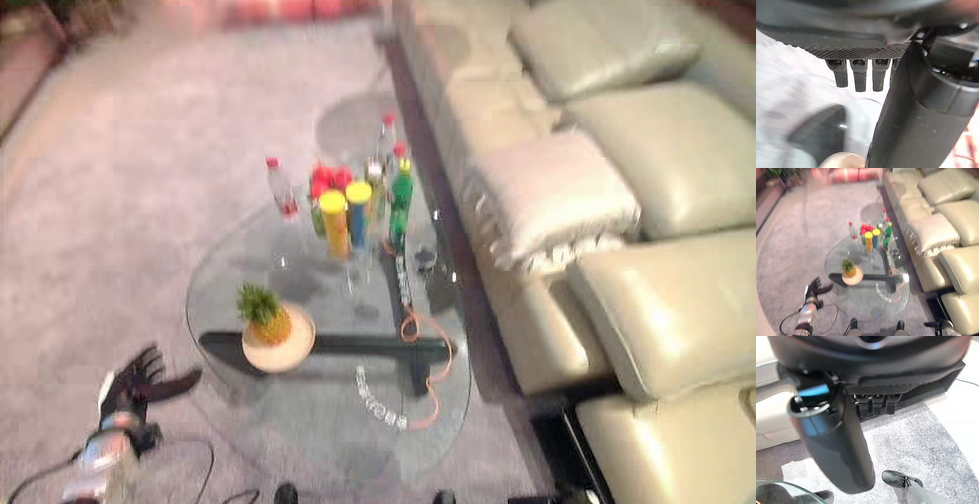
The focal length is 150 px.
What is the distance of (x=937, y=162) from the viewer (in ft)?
0.223

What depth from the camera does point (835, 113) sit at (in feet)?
1.307

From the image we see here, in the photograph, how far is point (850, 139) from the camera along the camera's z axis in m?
0.402

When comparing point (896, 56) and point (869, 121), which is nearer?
point (896, 56)

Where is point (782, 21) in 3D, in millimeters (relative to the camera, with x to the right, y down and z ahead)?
(-29, -21, 53)

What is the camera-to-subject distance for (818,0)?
4.5 centimetres

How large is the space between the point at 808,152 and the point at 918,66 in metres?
0.328

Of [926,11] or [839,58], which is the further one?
[839,58]

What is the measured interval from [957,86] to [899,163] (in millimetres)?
49

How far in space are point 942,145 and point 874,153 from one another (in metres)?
0.038

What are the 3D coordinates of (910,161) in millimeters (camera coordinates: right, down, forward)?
(22, 39, 69)

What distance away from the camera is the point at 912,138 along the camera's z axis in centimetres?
6.2

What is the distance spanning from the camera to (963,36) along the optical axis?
0.051 m

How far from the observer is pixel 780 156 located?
0.867 feet

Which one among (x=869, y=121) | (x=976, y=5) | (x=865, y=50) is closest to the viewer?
(x=976, y=5)

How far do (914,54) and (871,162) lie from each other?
0.069m

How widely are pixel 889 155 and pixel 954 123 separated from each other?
3.5 cm

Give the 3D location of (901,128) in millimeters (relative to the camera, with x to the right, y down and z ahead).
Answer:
(15, 20, 62)

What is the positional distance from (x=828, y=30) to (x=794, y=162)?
1.020 ft

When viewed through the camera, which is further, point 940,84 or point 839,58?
point 839,58

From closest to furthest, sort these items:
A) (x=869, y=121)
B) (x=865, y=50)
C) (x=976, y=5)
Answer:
(x=976, y=5) → (x=865, y=50) → (x=869, y=121)

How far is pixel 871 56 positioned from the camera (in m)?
0.095

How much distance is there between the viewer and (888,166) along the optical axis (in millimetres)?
75
